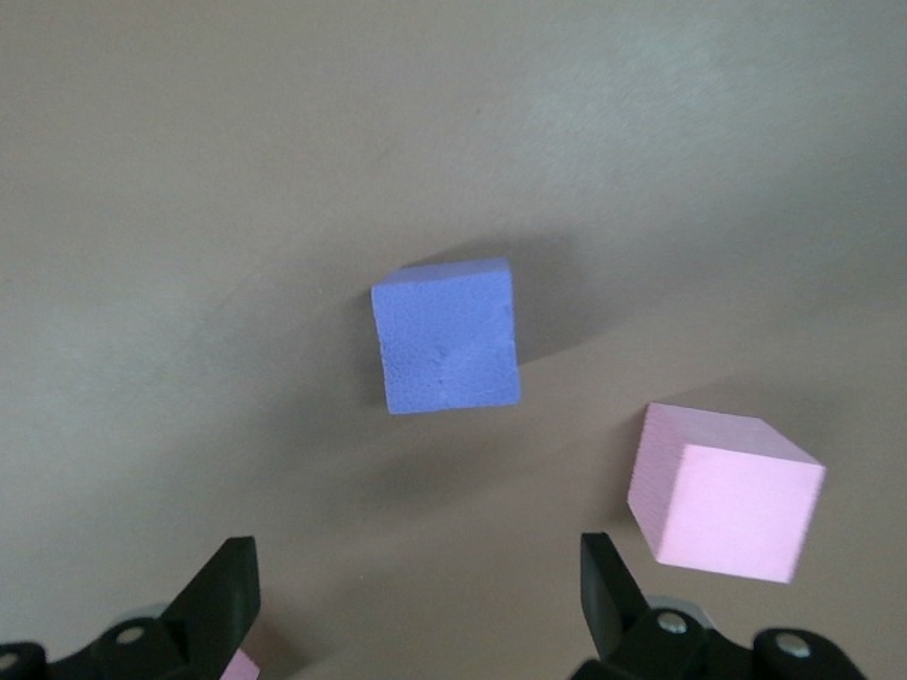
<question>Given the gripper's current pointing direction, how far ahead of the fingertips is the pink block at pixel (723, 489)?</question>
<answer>7.8 centimetres.</answer>
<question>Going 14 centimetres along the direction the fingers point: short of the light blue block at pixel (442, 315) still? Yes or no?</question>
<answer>No.</answer>
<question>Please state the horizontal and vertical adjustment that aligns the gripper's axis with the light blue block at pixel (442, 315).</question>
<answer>Right by 0.6 centimetres, then up by 6.3 centimetres.</answer>
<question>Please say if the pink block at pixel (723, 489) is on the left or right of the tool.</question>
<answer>Right.</answer>
